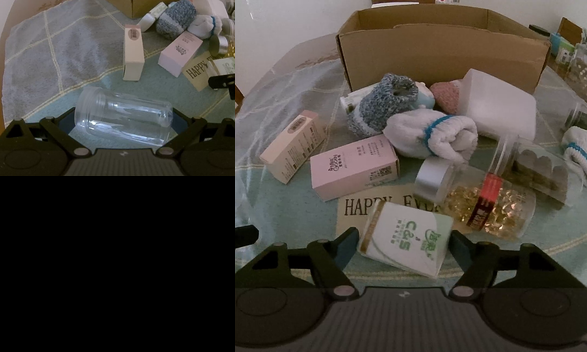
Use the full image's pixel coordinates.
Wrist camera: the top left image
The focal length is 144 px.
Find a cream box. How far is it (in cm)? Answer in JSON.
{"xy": [133, 51], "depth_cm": 18.1}
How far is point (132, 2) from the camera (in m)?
0.252
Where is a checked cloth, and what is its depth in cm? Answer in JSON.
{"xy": [57, 46], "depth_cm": 24.6}
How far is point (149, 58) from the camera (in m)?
0.226
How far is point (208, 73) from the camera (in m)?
0.208
